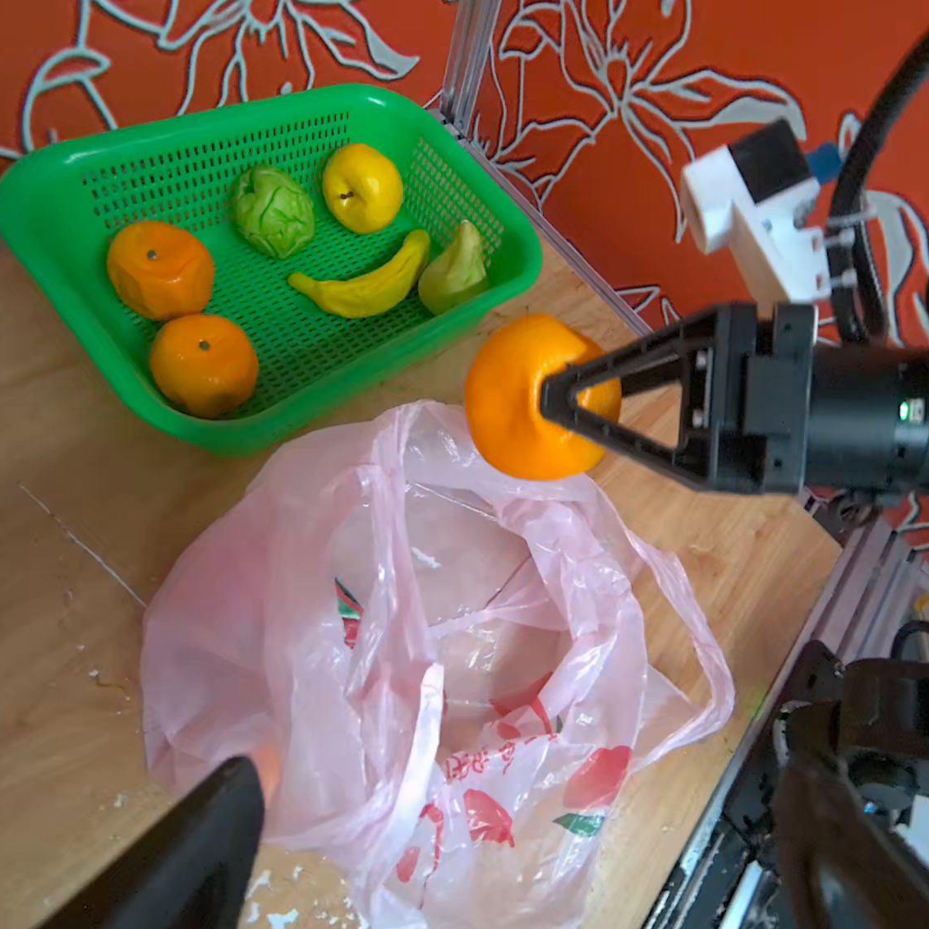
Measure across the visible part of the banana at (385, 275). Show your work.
True span ~ 11.8 cm
Edges: (314, 301), (426, 261)
Span in the image = sqrt((426 - 314)**2 + (301 - 261)**2) = 119 px
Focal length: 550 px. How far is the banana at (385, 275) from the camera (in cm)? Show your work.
Depth = focal length * true span / span in the image = 550 * 11.8 / 119 = 54.5 cm
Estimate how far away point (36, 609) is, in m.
0.362
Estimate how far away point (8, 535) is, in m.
0.374
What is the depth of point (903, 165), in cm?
49.6
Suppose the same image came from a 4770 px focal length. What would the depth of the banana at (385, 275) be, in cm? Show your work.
Depth = focal length * true span / span in the image = 4770 * 11.8 / 119 = 473.0 cm
